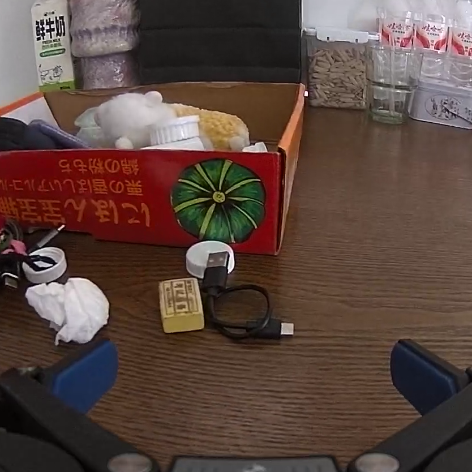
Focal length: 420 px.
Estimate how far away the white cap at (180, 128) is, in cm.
30.9
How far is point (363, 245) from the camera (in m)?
0.29
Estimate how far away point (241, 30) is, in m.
0.58
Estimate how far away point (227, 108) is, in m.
0.45
